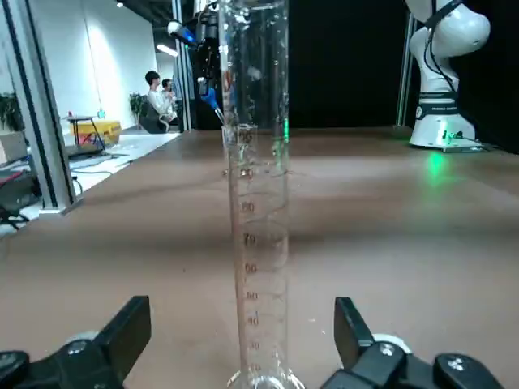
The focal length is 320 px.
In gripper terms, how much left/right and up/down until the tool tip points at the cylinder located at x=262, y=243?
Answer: 9 millimetres right, 29 millimetres up
